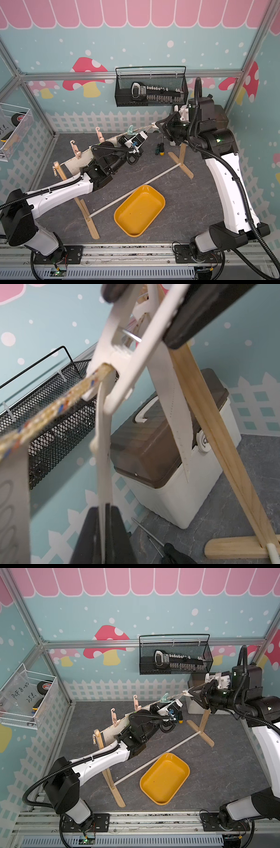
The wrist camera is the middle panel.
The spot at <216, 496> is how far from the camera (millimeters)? It's roughly 570mm from the lens.
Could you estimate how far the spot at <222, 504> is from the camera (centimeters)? About 54.8cm from the camera.
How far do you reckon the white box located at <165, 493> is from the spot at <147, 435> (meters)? Estimated: 0.121m.
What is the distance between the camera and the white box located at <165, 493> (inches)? Roughly 19.0in.
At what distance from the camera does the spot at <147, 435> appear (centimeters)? Depth: 48.1cm.
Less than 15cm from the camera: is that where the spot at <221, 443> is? No.
